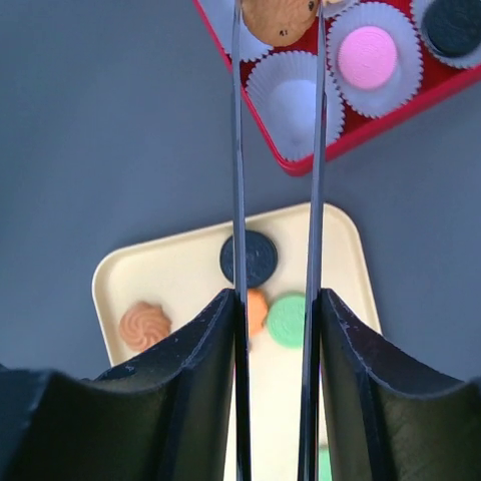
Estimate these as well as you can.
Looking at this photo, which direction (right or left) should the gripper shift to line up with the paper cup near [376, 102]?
right

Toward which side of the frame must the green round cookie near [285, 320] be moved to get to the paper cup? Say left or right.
right

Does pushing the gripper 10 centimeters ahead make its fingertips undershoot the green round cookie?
No

